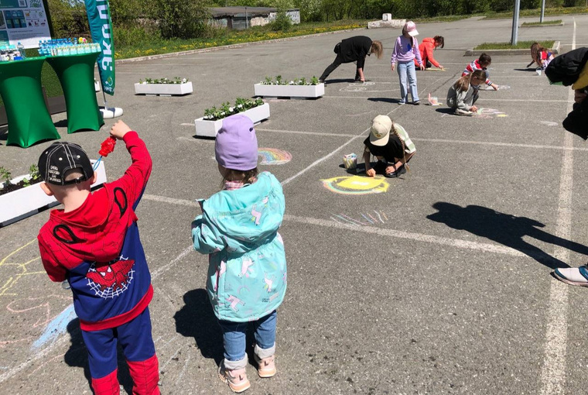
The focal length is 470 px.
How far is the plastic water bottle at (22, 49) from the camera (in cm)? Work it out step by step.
Edges: (18, 41), (24, 58)
Real size ≈ 36.2 cm
Size in the image = √((24 - 18)² + (58 - 41)²) = 18 px
Depth = focal length · real size / size in the image = 470 · 36.2 / 18 = 945.2 cm
